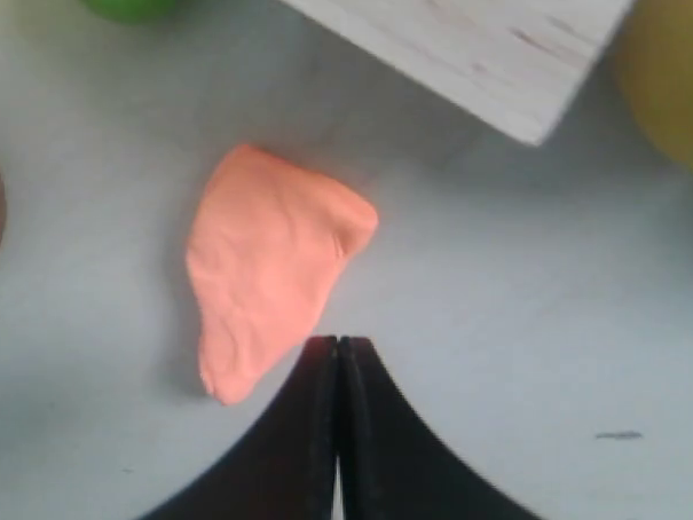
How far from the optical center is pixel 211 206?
161 mm

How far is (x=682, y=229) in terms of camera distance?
0.521 feet

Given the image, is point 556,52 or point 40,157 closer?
point 556,52

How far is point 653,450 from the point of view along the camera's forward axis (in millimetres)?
180

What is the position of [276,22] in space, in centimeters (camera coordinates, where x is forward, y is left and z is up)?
(15.5, 2.0, 6.6)

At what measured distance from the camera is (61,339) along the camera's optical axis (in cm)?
19.3

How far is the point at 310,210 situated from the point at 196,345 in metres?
0.07

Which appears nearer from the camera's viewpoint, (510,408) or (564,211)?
(564,211)

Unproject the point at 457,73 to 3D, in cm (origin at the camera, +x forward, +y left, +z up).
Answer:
(9.6, -1.9, 3.2)

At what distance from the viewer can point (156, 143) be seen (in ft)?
0.55

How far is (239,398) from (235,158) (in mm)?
75

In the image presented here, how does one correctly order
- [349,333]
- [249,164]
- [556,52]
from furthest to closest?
[349,333]
[249,164]
[556,52]

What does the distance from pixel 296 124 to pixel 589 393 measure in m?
0.12

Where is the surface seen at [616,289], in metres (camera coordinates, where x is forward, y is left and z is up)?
(0.166, -0.078, -0.008)

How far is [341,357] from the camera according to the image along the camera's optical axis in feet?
0.34

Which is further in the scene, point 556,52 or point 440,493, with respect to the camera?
point 556,52

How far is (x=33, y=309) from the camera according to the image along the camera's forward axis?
191mm

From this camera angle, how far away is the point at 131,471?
20.7 cm

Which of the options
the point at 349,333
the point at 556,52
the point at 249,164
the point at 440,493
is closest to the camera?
the point at 440,493

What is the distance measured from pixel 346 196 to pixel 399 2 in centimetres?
6.9

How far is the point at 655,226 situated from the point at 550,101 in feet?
0.27

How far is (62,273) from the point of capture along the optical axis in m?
0.19

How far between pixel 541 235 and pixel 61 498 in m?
0.19
